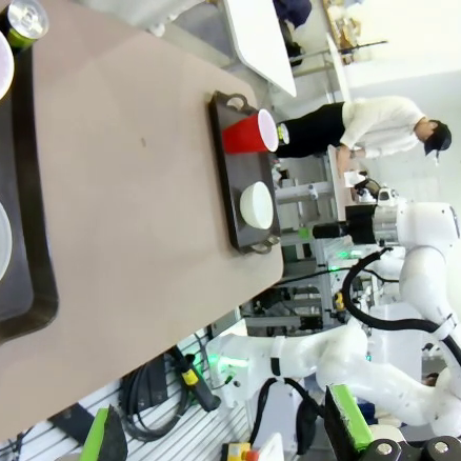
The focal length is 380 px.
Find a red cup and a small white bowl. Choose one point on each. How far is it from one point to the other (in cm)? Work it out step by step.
Red cup: pixel (253, 134), depth ≈ 85.5 cm
Small white bowl: pixel (255, 200), depth ≈ 87.2 cm
Offset across the image ≈ 15.6 cm
Depth offset = 87.2 − 85.5 = 1.7 cm
Total distance = √(offset across the image² + depth offset²) = √(15.6² + 1.7²) = 15.7 cm
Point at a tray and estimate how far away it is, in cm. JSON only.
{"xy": [241, 171], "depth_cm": 94.0}
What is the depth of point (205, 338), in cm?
102.1
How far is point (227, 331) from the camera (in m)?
1.10
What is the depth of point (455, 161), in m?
3.98
